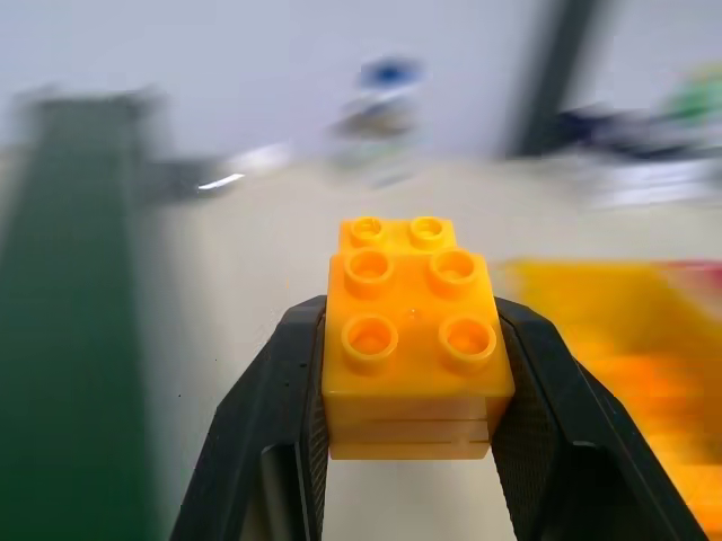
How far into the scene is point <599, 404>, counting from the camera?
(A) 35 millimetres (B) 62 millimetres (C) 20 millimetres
B
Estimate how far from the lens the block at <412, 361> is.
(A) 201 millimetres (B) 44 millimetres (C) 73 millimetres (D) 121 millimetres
C
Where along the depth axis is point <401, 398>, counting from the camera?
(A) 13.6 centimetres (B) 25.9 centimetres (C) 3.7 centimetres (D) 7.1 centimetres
D
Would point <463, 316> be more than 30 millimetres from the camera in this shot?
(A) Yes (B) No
A
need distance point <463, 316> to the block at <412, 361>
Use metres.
0.011 metres
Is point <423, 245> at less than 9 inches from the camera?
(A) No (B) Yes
B
